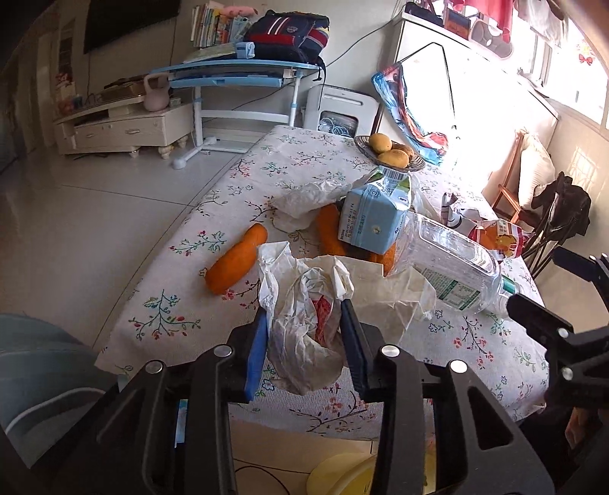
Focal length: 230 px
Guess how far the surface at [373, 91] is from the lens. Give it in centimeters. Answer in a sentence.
From the lens, the surface at [373, 91] is about 102.4 cm away.
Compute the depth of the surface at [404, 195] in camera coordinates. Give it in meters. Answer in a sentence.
Relative to the camera, the surface at [404, 195] sits at a depth of 0.195 m.
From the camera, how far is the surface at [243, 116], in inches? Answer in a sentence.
The surface at [243, 116] sits 44.5 in from the camera.
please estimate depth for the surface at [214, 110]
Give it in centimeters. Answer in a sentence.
Seen from the camera, the surface at [214, 110] lies at a depth of 112.2 cm.
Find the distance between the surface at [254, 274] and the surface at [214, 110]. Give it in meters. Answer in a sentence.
The distance separating the surface at [254, 274] and the surface at [214, 110] is roughly 1.325 m.
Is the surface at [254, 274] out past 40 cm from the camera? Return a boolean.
false
